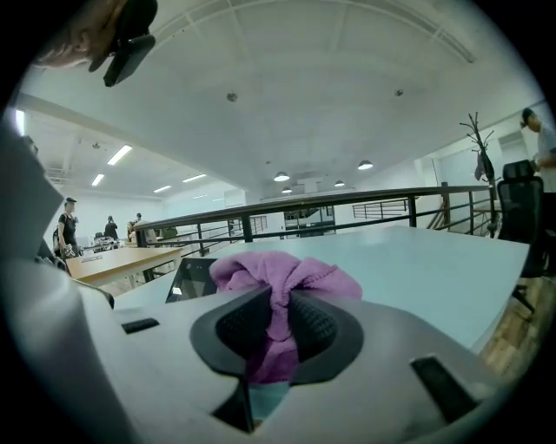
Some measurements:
How far into the scene is the cloth seen at (282, 273), counting from the camera? Roughly is fine. Answer: Around 98 millimetres.
between the spot at pixel (247, 224) and the spot at pixel (258, 112) which is further from camera Answer: The spot at pixel (258, 112) is farther.
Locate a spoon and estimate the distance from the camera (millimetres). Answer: I can't spot any spoon.
Which lies at the greater depth: the spot at pixel (199, 290) or the spot at pixel (323, 245)? Answer: Farther: the spot at pixel (323, 245)
